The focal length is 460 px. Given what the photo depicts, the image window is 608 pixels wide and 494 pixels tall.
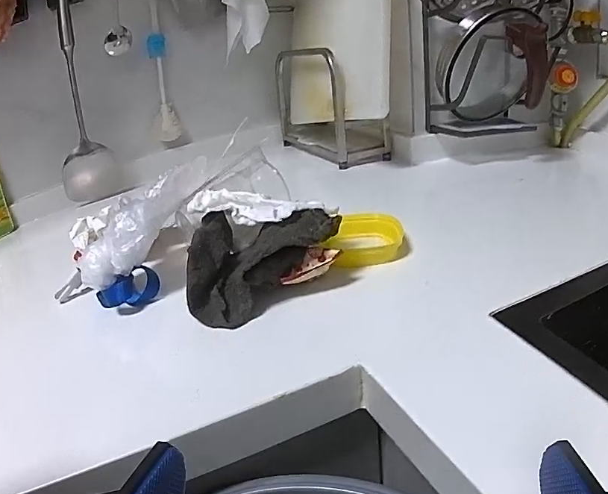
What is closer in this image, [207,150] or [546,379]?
[546,379]

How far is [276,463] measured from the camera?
10.80 inches

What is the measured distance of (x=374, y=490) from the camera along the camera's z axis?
0.240 m

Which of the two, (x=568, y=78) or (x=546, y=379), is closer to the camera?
(x=546, y=379)

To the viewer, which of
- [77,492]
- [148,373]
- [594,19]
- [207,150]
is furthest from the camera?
[207,150]

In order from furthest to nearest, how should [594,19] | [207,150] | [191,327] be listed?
[207,150] > [594,19] > [191,327]

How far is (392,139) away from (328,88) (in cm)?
11.6

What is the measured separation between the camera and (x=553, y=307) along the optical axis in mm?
284

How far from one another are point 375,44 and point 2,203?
23.54 inches

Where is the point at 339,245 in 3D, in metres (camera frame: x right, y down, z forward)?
(0.028, -0.001, 0.372)

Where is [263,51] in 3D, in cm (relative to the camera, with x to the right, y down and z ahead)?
(-7.6, -33.9, 73.9)

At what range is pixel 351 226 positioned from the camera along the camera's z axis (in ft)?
1.272

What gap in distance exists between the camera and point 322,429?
282 mm

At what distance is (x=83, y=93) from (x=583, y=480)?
2.513 feet

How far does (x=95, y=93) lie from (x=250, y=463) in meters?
0.627

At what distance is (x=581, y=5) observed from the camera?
56.8 centimetres

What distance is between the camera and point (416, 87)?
58.6 cm

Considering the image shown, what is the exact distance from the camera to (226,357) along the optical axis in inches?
10.97

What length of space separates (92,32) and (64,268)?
0.397m

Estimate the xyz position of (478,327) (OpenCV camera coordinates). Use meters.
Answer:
(0.111, 0.050, 0.273)

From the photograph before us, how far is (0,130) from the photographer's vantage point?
0.606 meters

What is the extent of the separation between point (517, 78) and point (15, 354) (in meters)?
0.687

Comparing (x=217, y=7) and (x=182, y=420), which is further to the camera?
(x=217, y=7)
